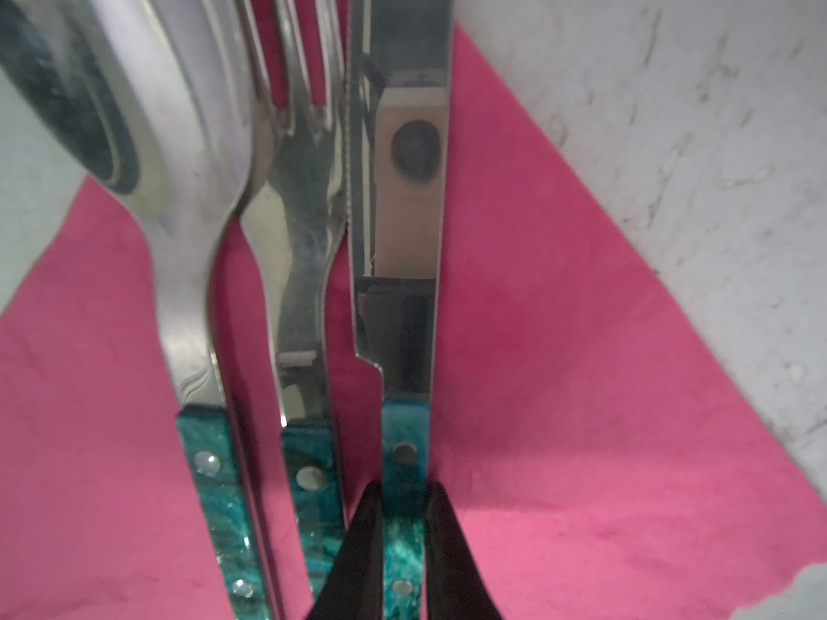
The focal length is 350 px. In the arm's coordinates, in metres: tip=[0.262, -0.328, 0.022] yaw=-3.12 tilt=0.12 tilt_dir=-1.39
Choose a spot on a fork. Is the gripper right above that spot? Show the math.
Fork: pixel (293, 220)
Spot straight below the gripper: (403, 507)
Error right in the picture ≈ -0.020 m
Error up in the picture ≈ 0.071 m
Picture right, in the arm's axes = (cos(yaw), sin(yaw)) = (cos(-3.12), sin(-3.12)) = (-1.000, -0.022)
Picture up, in the arm's axes = (-sin(yaw), cos(yaw)) = (0.022, -1.000)
Move = error right * picture right + error up * picture up = -0.020 * (-1.000, -0.022) + 0.071 * (0.022, -1.000) = (0.022, -0.071) m
Goal = tip + move = (0.262, -0.328) + (0.022, -0.071) = (0.284, -0.399) m
Length of the move = sqrt(0.022^2 + (-0.071)^2) = 0.074 m
Lined up (within 0.02 m)? 0.074 >= 0.02, so no
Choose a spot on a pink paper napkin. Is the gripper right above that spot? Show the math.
Pink paper napkin: pixel (634, 502)
Spot straight below the gripper: (403, 507)
Error right in the picture ≈ 0.064 m
Error up in the picture ≈ 0.000 m
Picture right, in the arm's axes = (cos(yaw), sin(yaw)) = (cos(-3.12), sin(-3.12)) = (-1.000, -0.022)
Picture up, in the arm's axes = (-sin(yaw), cos(yaw)) = (0.022, -1.000)
Move = error right * picture right + error up * picture up = 0.064 * (-1.000, -0.022) + 0.000 * (0.022, -1.000) = (-0.064, -0.001) m
Goal = tip + move = (0.262, -0.328) + (-0.064, -0.001) = (0.198, -0.329) m
Length of the move = sqrt((-0.064)^2 + (-0.001)^2) = 0.064 m
Lined up (within 0.02 m)? 0.064 >= 0.02, so no
